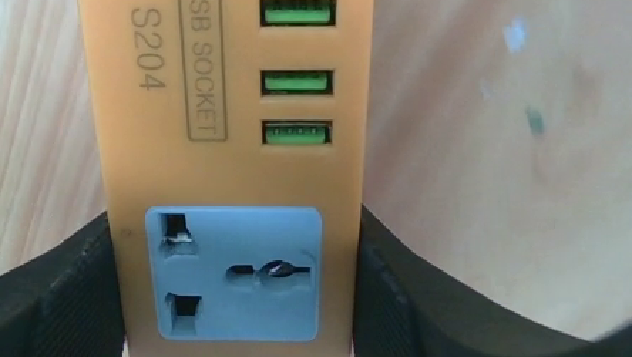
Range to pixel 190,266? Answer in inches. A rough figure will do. Somewhere near 5 in.
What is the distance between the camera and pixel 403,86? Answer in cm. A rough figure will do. That's 16 cm.
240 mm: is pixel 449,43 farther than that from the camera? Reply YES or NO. NO
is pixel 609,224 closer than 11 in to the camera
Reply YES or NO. YES
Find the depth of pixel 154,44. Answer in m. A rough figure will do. I'd say 0.10 m.
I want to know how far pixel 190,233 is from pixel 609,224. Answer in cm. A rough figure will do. 12 cm or so.
